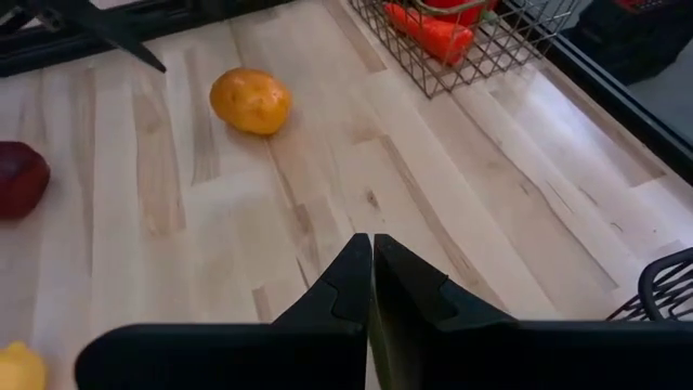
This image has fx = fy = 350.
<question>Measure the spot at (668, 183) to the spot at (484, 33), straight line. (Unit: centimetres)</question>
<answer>27.0 cm.</answer>
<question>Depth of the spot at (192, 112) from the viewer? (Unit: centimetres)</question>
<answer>41.4 cm.</answer>
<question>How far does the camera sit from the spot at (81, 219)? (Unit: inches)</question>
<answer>13.5 in.</answer>
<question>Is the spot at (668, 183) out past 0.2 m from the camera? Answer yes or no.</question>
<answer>Yes.</answer>
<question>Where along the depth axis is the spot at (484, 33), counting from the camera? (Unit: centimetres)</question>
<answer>45.9 cm.</answer>
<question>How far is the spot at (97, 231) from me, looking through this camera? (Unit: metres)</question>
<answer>0.334 m.</answer>
